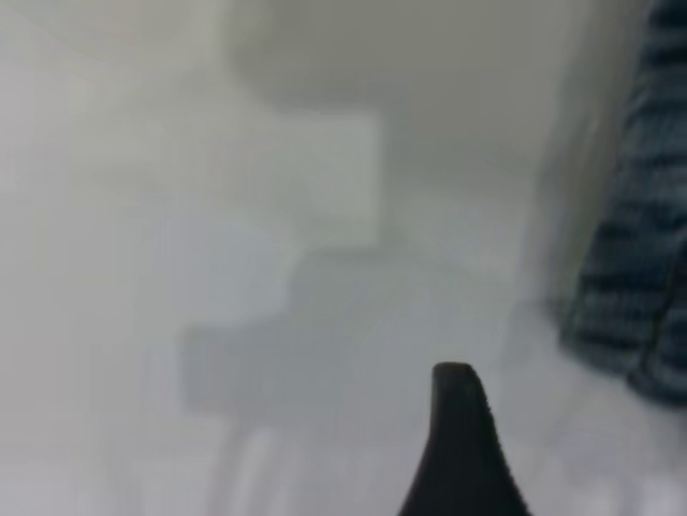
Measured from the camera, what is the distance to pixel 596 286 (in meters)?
0.150

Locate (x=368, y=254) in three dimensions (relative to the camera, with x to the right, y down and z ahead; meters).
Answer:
(0.005, -0.003, 0.168)

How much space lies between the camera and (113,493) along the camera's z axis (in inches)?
7.37

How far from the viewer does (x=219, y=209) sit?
0.165m

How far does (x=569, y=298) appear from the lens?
16.9cm

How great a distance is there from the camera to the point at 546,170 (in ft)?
0.528

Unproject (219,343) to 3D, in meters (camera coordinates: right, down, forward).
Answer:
(-0.035, 0.021, 0.175)

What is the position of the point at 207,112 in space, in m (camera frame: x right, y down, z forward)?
(-0.034, -0.037, 0.159)

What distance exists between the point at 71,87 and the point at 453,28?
91 millimetres

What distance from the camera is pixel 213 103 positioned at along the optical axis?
158 mm

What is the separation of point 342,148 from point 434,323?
0.051m

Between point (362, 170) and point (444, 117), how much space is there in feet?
0.077

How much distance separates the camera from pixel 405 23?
0.499ft

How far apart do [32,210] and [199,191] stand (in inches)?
1.66

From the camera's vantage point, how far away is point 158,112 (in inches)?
6.26

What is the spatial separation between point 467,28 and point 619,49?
0.115 ft

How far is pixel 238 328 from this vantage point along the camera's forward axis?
0.174 meters
